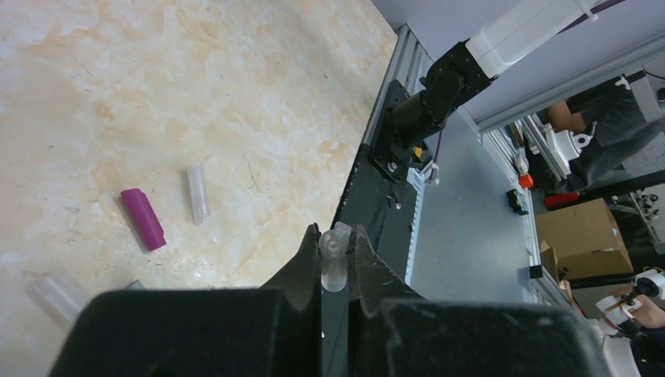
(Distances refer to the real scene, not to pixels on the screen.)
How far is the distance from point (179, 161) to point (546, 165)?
1393 millimetres

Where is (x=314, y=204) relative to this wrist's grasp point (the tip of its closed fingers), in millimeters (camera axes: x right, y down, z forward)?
(-23, -3, 195)

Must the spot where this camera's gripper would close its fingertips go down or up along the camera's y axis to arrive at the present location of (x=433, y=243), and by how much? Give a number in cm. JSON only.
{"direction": "down", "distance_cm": 5.7}

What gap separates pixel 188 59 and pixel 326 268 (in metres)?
0.25

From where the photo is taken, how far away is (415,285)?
41.2 centimetres

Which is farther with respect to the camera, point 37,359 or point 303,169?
point 303,169

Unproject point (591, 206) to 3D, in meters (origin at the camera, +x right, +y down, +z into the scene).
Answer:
(2.539, 0.184, 3.357)

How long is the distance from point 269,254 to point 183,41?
0.20 m

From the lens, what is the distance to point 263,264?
0.916 ft

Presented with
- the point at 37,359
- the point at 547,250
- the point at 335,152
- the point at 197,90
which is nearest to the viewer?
the point at 37,359

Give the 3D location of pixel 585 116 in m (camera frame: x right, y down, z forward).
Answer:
(0.905, -0.263, 1.226)

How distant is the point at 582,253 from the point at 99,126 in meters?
3.83

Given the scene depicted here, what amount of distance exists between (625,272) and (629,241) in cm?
61.7

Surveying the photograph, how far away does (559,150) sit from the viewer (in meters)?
1.25

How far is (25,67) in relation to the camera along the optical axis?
20.5cm

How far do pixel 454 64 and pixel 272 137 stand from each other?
0.23 m

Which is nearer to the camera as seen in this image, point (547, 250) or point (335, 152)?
point (335, 152)

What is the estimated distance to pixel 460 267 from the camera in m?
0.51

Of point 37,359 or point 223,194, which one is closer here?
point 37,359

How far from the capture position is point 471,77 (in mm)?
398

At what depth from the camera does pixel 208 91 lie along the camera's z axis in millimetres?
296

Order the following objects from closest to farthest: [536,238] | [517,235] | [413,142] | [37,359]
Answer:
[37,359] → [413,142] → [517,235] → [536,238]

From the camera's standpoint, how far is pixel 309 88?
0.40 m

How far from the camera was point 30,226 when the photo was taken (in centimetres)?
18.3

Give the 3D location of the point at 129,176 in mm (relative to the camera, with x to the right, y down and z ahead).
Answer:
(-141, -8, 227)

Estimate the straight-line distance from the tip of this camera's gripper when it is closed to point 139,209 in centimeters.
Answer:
14.3

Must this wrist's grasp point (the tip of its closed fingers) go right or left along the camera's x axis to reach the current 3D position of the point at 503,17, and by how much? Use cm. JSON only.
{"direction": "right", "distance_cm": 18.1}
